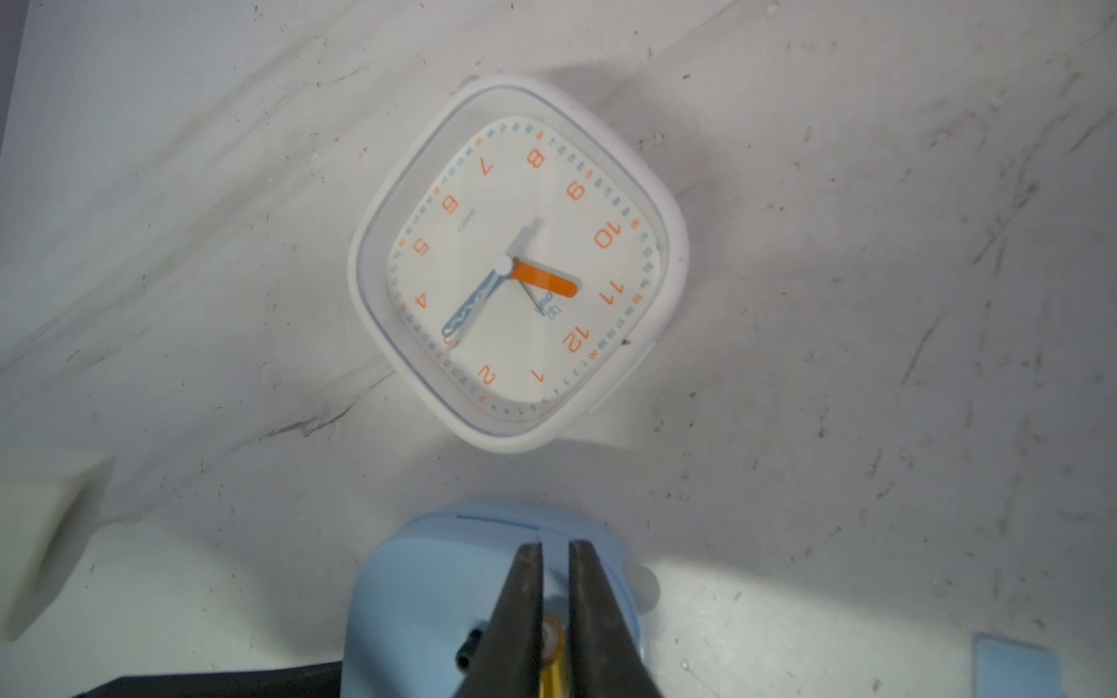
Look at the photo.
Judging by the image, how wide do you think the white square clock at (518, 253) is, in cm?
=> 9.0 cm
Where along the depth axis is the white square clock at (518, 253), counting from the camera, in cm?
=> 12.3 cm
